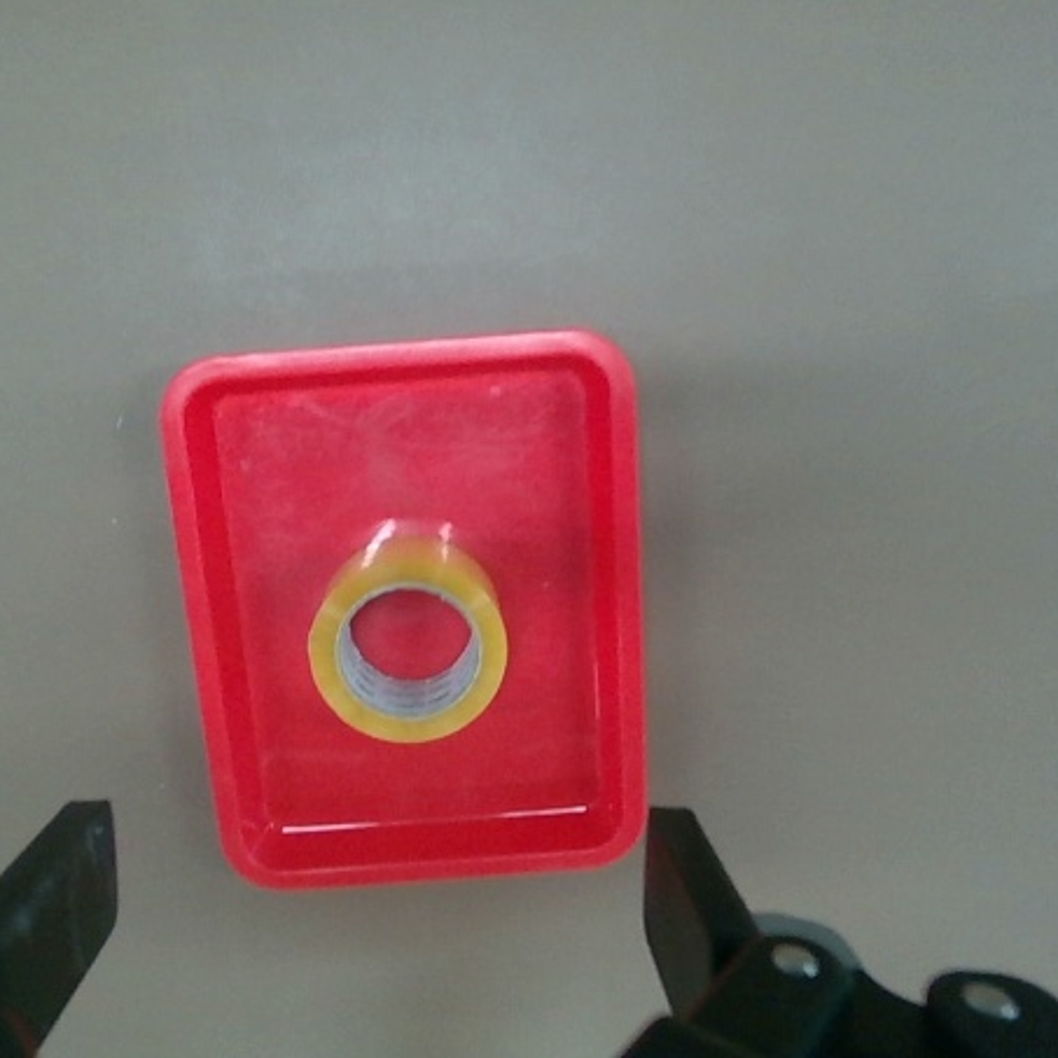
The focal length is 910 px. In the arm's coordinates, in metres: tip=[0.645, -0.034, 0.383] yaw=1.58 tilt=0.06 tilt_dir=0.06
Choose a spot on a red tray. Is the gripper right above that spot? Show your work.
Red tray: pixel (451, 475)
Spot straight below the gripper: (423, 488)
Offset right in the picture: about 0.017 m
Offset up in the picture: about 0.008 m
Picture right, in the arm's axes = (cos(yaw), sin(yaw)) = (cos(1.58), sin(1.58)) = (-0.009, 1.000)
Picture up, in the arm's axes = (-sin(yaw), cos(yaw)) = (-1.000, -0.009)
Move = offset right * picture right + offset up * picture up = 0.017 * (-0.009, 1.000) + 0.008 * (-1.000, -0.009) = (-0.008, 0.017) m
Target = tip + move = (0.645, -0.034) + (-0.008, 0.017) = (0.637, -0.017) m
Distance to move = sqrt((-0.008)^2 + 0.017^2) = 0.019 m
Lined up (within 0.02 m)? 0.019 < 0.02, so yes
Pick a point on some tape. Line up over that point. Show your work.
Tape: pixel (400, 708)
Spot straight below the gripper: (423, 488)
Offset right in the picture: about -0.015 m
Offset up in the picture: about -0.125 m
Picture right, in the arm's axes = (cos(yaw), sin(yaw)) = (cos(1.58), sin(1.58)) = (-0.009, 1.000)
Picture up, in the arm's axes = (-sin(yaw), cos(yaw)) = (-1.000, -0.009)
Move = offset right * picture right + offset up * picture up = -0.015 * (-0.009, 1.000) + (-0.125) * (-1.000, -0.009) = (0.125, -0.014) m
Target = tip + move = (0.645, -0.034) + (0.125, -0.014) = (0.770, -0.048) m
Distance to move = sqrt(0.125^2 + (-0.014)^2) = 0.126 m
Lined up already (within 0.02 m)? 0.126 >= 0.02, so no
